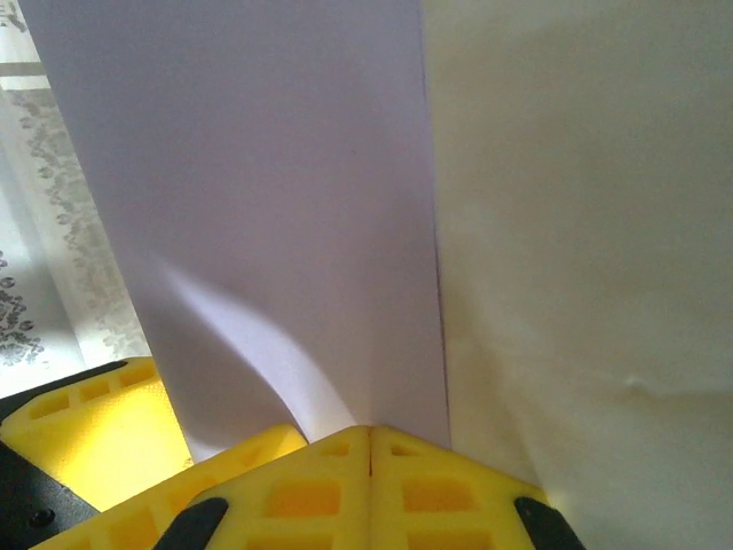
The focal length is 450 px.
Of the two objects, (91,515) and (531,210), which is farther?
(91,515)

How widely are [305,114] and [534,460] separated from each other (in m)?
0.062

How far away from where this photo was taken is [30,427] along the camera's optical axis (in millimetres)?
120

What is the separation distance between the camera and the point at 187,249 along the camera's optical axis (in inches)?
3.99

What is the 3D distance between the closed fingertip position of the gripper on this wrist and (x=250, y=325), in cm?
3.7

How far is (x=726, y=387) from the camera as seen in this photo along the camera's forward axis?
4.3 cm

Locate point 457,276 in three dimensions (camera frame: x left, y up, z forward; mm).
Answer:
(-13, 0, 63)

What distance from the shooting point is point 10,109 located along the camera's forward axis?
0.512m

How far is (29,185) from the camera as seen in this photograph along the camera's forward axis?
0.532 m

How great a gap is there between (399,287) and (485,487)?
0.107 feet

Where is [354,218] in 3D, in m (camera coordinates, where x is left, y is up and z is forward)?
(0.002, 0.010, 0.072)

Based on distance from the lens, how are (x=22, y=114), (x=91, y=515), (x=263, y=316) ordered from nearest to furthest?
(x=263, y=316), (x=91, y=515), (x=22, y=114)

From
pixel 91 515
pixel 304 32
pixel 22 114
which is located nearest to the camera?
pixel 304 32

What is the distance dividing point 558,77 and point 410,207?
25 mm

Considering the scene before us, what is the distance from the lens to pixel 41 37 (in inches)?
3.91

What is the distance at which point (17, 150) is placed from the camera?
0.521m

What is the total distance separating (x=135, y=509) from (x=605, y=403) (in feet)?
0.282

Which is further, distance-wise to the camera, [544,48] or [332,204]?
[332,204]

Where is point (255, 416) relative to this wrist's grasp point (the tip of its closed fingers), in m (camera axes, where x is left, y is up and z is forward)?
(0.029, 0.001, 0.021)

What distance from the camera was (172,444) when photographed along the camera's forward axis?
0.469ft

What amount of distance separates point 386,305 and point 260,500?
3.5cm

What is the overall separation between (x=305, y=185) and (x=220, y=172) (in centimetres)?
2.2

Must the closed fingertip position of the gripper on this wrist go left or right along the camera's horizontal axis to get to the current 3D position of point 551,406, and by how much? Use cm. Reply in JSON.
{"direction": "right", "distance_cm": 2.4}

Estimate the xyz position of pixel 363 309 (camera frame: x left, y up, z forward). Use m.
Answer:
(0.001, -0.005, 0.079)

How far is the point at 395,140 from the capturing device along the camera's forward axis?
62 millimetres

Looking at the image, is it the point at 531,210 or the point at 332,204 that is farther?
the point at 332,204

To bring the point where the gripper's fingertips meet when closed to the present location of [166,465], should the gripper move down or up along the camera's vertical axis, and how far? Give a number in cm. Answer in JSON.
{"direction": "down", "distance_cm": 2.4}
